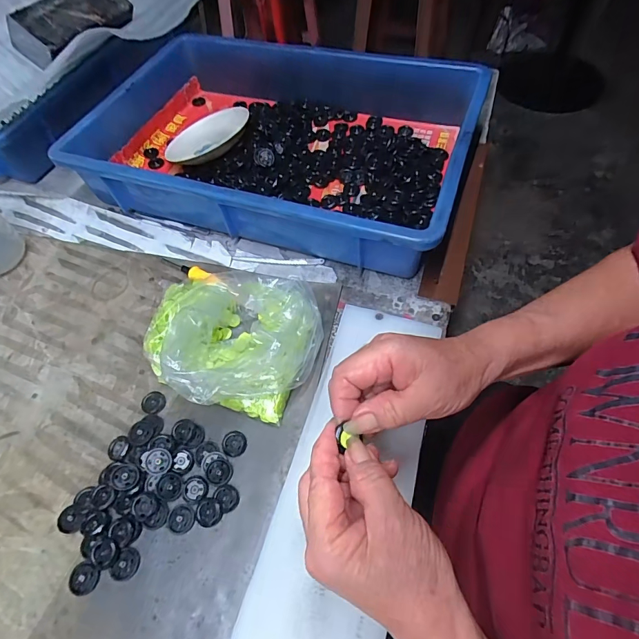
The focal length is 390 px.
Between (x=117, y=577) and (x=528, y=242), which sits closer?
(x=117, y=577)

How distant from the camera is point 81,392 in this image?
357mm

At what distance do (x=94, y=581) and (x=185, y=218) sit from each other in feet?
1.150

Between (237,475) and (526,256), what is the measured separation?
1.129m

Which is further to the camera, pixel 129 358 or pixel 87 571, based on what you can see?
pixel 129 358

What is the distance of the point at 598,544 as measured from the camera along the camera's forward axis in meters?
0.183

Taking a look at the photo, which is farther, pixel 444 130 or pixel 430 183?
pixel 444 130

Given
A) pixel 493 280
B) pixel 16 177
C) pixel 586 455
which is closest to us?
pixel 586 455

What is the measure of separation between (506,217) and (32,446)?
51.27 inches

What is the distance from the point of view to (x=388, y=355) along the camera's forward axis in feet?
0.786

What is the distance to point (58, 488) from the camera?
31.4cm

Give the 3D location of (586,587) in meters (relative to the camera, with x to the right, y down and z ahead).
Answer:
(0.122, 0.123, 0.180)

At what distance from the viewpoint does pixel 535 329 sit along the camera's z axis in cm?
27.6

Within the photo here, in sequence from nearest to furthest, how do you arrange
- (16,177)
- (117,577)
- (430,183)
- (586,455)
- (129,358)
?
1. (586,455)
2. (117,577)
3. (129,358)
4. (430,183)
5. (16,177)

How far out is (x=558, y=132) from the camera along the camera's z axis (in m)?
1.431

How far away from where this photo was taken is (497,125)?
56.86 inches

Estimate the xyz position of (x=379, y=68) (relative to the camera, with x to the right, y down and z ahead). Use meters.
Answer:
(0.073, -0.305, 0.477)

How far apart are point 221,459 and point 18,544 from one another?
0.522 ft

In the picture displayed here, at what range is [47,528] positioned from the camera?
0.980 feet

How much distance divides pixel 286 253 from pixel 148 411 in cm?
20.8

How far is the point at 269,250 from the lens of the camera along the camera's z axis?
1.418 ft

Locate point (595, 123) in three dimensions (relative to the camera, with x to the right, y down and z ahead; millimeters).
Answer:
(1005, -711, 1427)

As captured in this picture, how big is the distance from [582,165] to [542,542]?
1.455 meters
